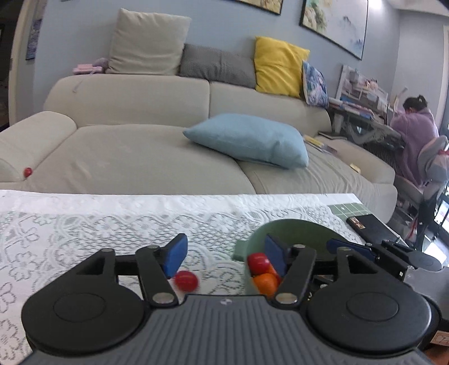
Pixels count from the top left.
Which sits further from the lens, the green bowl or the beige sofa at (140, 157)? Out of the beige sofa and the green bowl, the one further from the camera is the beige sofa.
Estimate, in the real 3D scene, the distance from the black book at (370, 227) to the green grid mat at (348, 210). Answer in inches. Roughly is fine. Measured point to point, the black book and the green grid mat are 4 in apart.
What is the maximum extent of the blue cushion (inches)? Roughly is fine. The span of the blue cushion along its longest direction is 17 in.
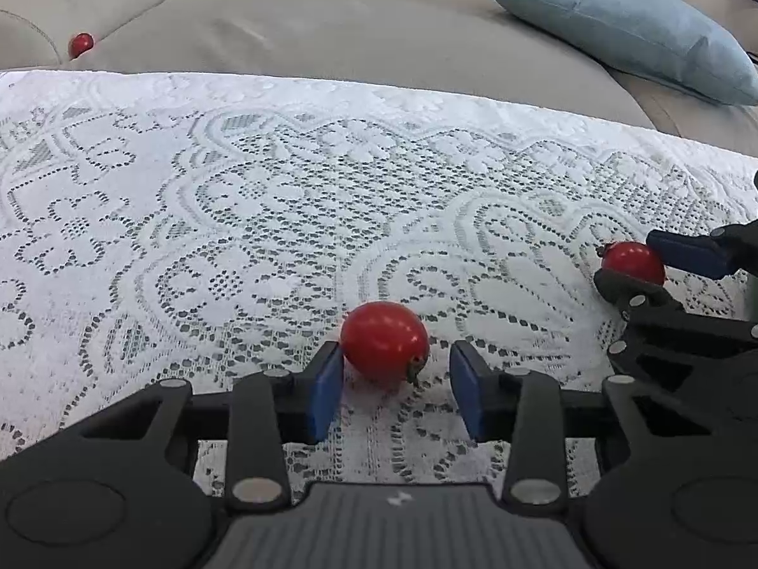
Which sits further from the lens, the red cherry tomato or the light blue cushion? Out of the light blue cushion and the red cherry tomato, the one further from the camera is the light blue cushion.
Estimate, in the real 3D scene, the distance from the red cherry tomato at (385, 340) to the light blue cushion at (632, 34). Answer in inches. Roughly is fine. Measured point to point, the red cherry tomato and the light blue cushion are 25 in apart.
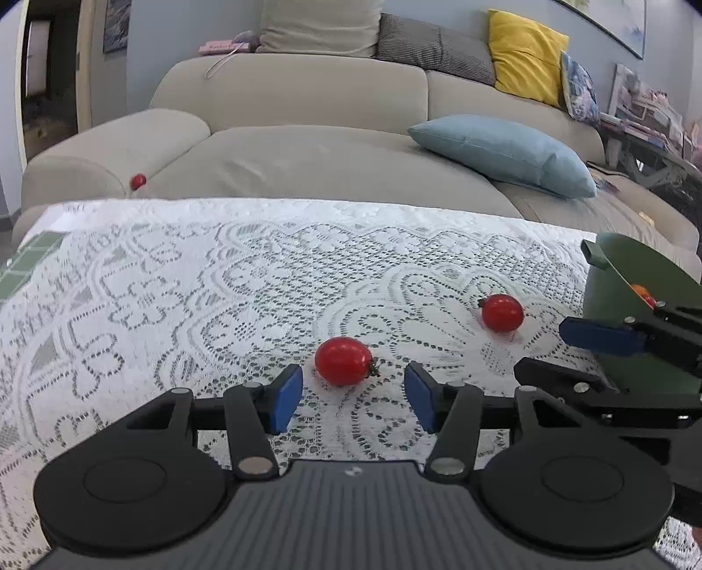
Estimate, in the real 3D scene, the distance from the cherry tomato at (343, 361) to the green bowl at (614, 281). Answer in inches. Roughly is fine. Measured point to point, the cherry tomato and the green bowl are 8 in apart.
